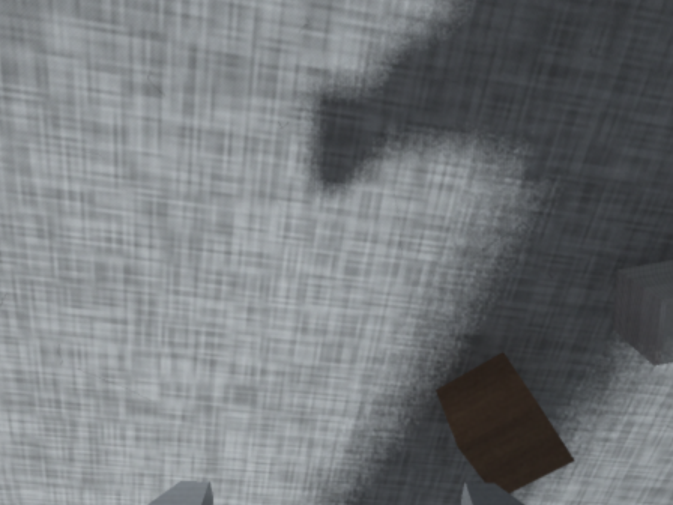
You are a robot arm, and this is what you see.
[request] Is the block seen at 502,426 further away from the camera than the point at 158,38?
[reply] Yes.
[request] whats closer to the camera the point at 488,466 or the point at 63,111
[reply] point at 63,111
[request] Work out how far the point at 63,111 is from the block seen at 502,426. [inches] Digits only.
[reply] 8.6
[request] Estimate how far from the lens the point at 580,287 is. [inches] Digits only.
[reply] 8.8
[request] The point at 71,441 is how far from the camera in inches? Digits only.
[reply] 9.5
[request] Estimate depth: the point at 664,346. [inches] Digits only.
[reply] 7.8
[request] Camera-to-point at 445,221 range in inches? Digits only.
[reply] 8.1
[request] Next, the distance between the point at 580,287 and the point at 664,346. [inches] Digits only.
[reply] 1.6
